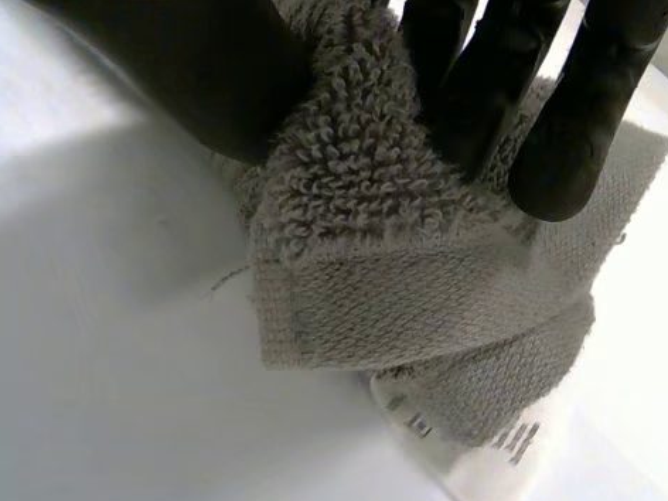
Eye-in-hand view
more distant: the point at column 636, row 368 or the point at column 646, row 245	the point at column 646, row 245
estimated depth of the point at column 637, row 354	0.189 m
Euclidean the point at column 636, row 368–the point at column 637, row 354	0.007 m
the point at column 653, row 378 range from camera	0.185 m
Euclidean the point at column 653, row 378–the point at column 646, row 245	0.078 m
